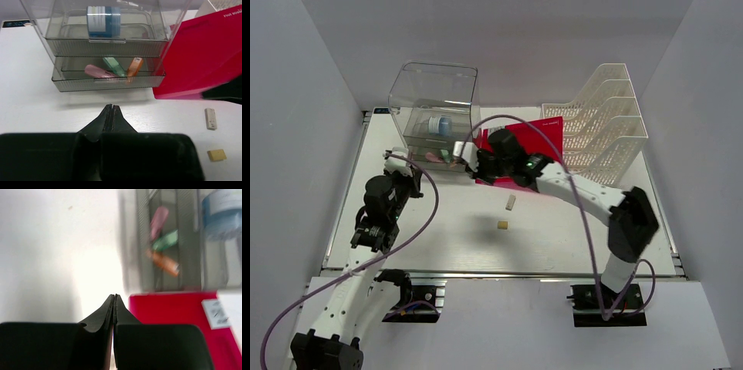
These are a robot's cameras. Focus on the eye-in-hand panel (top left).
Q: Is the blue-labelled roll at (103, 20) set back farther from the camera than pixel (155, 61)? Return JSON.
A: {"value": false}
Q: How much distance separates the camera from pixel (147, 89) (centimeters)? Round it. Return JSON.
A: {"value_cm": 42}
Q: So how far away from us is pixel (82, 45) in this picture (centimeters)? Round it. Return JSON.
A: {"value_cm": 30}
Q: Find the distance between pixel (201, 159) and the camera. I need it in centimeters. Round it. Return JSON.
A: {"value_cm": 34}
